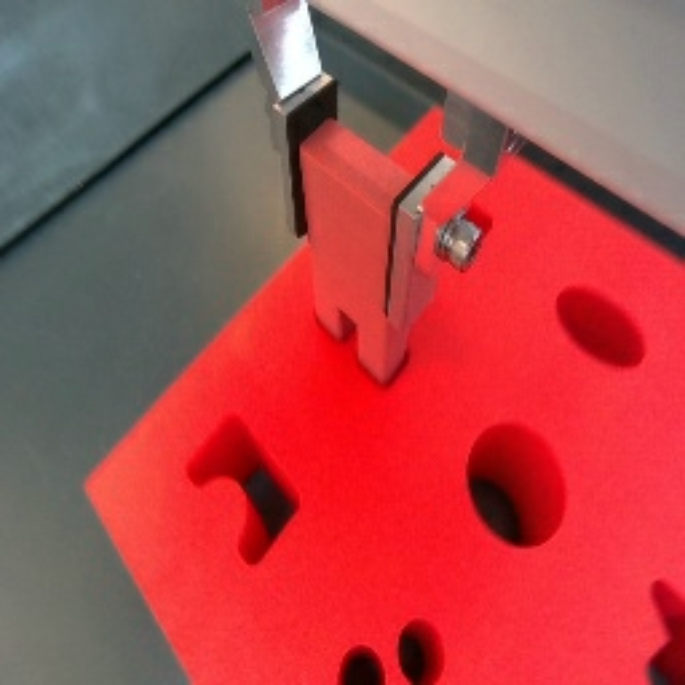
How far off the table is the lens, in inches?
The camera is at 7.9 in.
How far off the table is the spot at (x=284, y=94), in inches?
It's 5.0 in up.
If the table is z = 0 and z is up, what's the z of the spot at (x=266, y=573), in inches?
Its height is 1.9 in.
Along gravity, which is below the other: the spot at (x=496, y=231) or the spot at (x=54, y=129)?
It's the spot at (x=54, y=129).
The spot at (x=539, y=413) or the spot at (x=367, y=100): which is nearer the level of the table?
The spot at (x=367, y=100) is lower.
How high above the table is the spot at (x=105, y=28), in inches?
It's 1.8 in up.
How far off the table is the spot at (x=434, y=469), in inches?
Its height is 1.9 in.
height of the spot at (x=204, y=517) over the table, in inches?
Its height is 1.9 in.
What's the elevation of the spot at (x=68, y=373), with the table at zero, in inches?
Its height is 0.0 in.
